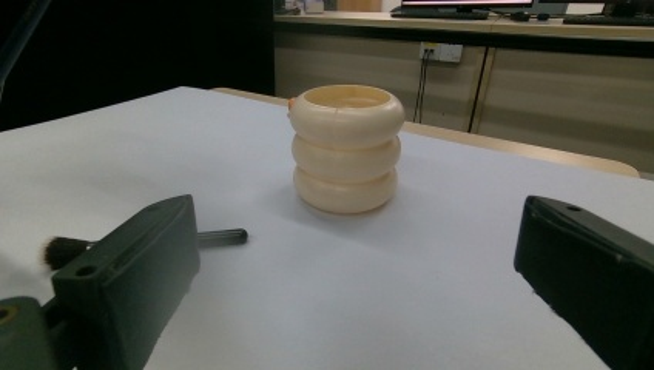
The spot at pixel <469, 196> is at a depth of 337 mm.
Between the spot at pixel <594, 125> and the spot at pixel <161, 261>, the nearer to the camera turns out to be the spot at pixel <161, 261>.
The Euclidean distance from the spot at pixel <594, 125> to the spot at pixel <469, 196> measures 1318 mm.
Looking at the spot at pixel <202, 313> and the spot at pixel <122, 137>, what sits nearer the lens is the spot at pixel <202, 313>.
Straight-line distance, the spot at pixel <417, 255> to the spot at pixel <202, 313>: 161 mm.
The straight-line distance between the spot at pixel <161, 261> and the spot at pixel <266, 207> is 252 mm.
